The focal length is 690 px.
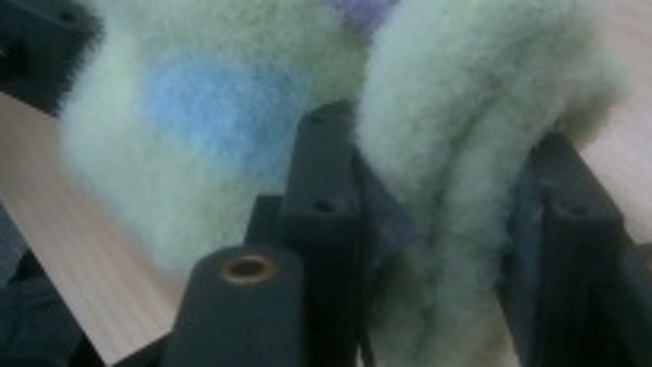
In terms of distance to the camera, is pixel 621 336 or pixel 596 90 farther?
pixel 596 90

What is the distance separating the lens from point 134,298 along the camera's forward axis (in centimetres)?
18.2

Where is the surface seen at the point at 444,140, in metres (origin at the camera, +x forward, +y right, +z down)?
(0.078, 0.014, -0.005)

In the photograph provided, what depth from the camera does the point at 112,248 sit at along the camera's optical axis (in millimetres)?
193

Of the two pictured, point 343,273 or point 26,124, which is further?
point 26,124

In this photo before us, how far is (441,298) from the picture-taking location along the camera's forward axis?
3.36 inches

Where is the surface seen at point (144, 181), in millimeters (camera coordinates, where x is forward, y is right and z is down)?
(103, -27, 0)

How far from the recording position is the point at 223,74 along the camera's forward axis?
95 millimetres

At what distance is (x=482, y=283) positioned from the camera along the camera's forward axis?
84 millimetres

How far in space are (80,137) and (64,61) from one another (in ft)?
0.045

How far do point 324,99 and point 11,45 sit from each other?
6.3 cm

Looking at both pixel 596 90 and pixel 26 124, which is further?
pixel 26 124

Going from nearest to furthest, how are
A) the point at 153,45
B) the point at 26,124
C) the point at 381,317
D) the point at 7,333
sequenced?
the point at 381,317, the point at 153,45, the point at 26,124, the point at 7,333

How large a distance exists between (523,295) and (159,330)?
0.386 ft

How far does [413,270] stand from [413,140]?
0.65 inches

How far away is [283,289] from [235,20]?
4.4 cm

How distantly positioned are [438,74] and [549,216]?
0.019m

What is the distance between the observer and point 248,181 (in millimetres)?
96

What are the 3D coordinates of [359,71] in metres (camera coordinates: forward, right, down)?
(0.093, 0.005, -0.015)

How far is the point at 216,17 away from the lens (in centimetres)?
9.4

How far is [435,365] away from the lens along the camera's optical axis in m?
0.089

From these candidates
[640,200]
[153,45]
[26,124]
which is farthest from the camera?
[26,124]

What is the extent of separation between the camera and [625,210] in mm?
131
